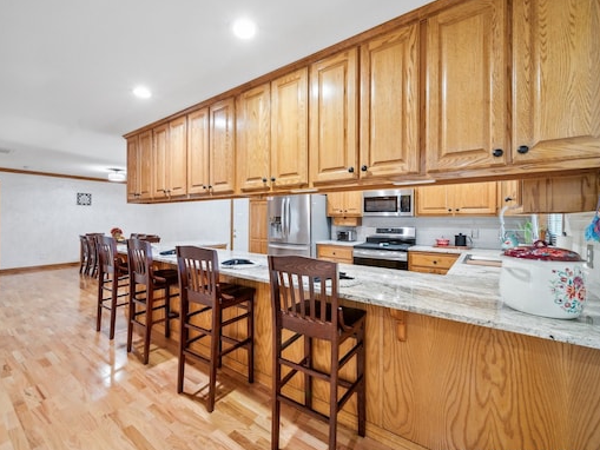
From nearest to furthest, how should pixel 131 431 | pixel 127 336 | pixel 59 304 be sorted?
pixel 131 431 → pixel 127 336 → pixel 59 304

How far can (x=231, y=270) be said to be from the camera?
209cm

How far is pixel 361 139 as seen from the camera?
72.5 inches

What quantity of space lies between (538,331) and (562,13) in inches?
52.4

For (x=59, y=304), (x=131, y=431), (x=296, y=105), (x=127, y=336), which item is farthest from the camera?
(x=59, y=304)

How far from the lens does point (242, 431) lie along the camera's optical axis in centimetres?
168

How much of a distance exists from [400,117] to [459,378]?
137 cm

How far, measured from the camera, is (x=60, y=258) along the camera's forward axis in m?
6.74

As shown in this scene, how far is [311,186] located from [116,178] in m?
5.17

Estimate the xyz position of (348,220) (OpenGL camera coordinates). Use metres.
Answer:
(0.71, 0.07, -4.57)

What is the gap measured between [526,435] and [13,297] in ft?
19.5

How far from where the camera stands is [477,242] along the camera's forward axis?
3826 millimetres

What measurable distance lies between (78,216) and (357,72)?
7951mm

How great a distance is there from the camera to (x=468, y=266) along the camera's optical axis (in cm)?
238

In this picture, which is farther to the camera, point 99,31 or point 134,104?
point 134,104

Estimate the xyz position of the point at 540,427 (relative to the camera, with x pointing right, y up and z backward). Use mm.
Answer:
(997, -843, -1336)

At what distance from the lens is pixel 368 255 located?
3852 mm

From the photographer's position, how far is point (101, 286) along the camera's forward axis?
3011 millimetres

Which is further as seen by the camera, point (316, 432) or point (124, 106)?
point (124, 106)

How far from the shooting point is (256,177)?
2.31 meters

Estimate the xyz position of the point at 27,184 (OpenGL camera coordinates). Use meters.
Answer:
(-6.18, 0.93, -6.22)

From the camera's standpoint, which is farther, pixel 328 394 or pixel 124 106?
pixel 124 106

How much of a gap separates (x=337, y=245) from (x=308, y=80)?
2540mm
